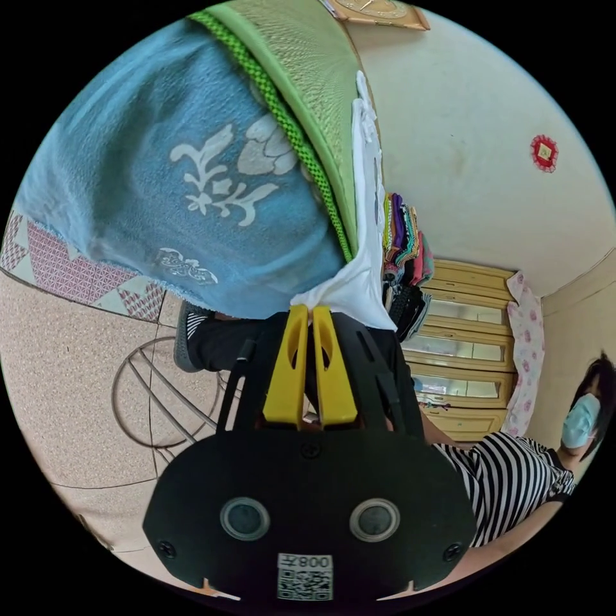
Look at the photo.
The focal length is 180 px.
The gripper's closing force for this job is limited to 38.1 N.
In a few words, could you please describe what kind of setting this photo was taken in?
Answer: Indoors, in a home-like room
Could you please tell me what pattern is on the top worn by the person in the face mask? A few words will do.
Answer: Black and white stripes
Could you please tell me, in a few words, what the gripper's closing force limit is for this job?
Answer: 38.1 N
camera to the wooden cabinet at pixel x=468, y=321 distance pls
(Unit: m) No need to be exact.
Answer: 1.4
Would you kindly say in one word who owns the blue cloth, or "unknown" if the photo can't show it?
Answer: Unknown
